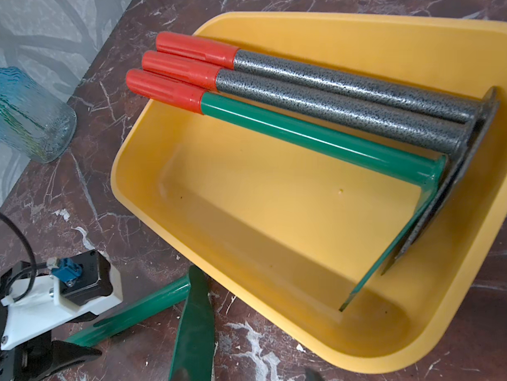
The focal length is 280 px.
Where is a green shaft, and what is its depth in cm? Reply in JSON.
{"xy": [406, 166], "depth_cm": 22.8}
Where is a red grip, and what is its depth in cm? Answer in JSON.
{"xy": [199, 48], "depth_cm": 31.3}
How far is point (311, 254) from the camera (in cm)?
26.9
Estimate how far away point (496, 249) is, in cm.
21.4
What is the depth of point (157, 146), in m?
0.37
